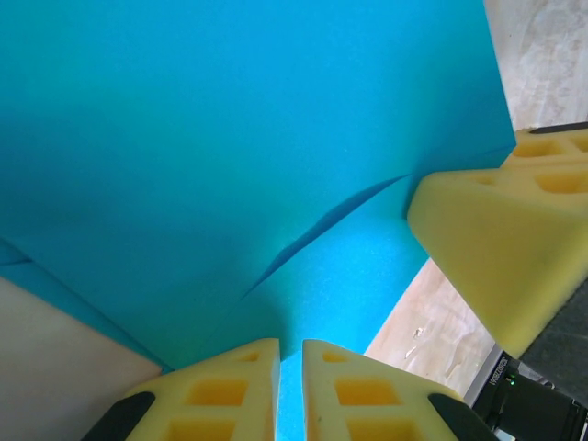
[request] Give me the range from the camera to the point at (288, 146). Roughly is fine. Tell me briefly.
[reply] The distance between the lens and the point at (288, 146) is 8 centimeters.
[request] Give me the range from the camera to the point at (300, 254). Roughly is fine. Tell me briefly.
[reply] The distance between the lens and the point at (300, 254) is 9 centimeters.
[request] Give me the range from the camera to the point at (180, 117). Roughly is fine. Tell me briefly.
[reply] The distance between the lens and the point at (180, 117) is 6 centimeters.
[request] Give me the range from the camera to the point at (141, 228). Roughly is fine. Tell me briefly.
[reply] The distance between the lens and the point at (141, 228) is 6 centimeters.
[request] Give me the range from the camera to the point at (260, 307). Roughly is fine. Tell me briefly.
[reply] The distance between the lens and the point at (260, 307) is 9 centimeters.
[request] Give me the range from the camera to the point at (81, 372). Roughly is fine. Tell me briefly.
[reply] The distance between the lens and the point at (81, 372) is 6 centimeters.
